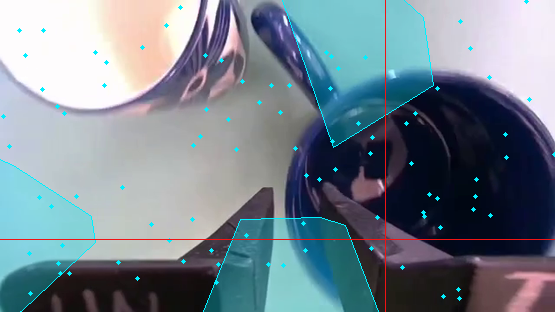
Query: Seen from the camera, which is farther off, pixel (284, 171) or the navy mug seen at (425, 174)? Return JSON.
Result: {"estimate": "pixel (284, 171)"}
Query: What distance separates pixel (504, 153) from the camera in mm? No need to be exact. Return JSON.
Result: {"estimate_mm": 118}
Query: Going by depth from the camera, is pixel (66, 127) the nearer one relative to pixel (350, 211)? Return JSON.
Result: {"estimate": false}
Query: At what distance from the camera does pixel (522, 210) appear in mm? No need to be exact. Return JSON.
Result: {"estimate_mm": 113}
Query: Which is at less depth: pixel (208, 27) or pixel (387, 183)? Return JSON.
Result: {"estimate": "pixel (208, 27)"}
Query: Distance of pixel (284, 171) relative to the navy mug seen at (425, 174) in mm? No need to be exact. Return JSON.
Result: {"estimate_mm": 90}
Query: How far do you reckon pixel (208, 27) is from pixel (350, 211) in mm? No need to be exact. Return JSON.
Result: {"estimate_mm": 76}
